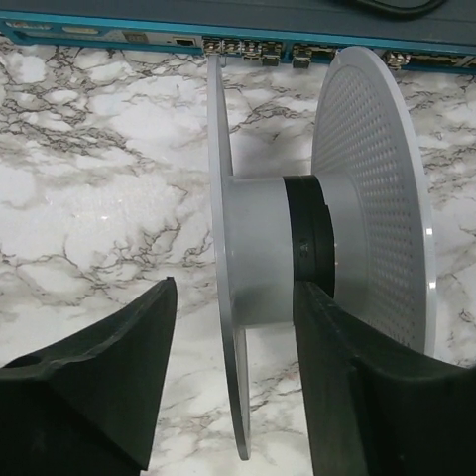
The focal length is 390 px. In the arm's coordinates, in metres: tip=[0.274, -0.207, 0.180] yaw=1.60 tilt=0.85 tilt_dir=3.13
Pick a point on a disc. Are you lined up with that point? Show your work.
Disc: at (367, 168)
Spot straight below the gripper: (237, 291)
Error right in the image ≈ 0.053 m
Error up in the image ≈ 0.049 m
Image right, in the arm's axes = (cos(yaw), sin(yaw)) = (cos(1.60), sin(1.60)) = (-0.029, 1.000)
Image up, in the arm's axes = (-sin(yaw), cos(yaw)) = (-1.000, -0.029)
Move = error right × image right + error up × image up = 0.053 × (-0.029, 1.000) + 0.049 × (-1.000, -0.029) = (-0.051, 0.052) m
Target = tip + move = (0.274, -0.207) + (-0.051, 0.052) = (0.223, -0.155) m
Distance to move = √((-0.051)² + 0.052²) = 0.073 m
Lined up (within 0.02 m)? 0.073 ≥ 0.02, so no
